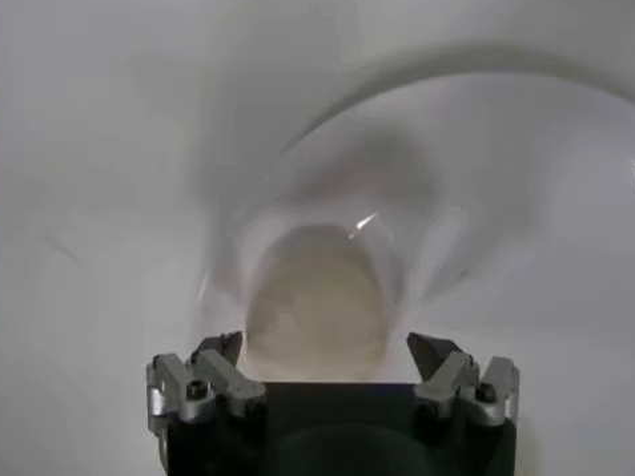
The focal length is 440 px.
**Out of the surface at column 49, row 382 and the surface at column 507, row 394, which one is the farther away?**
That would be the surface at column 49, row 382.

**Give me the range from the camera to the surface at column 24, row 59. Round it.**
The surface at column 24, row 59 sits about 0.25 m away.

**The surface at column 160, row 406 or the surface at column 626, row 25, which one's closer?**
The closer one is the surface at column 160, row 406.

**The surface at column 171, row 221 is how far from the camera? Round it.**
Depth: 0.26 m.

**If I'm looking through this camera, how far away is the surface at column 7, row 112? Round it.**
Maybe 0.25 m.

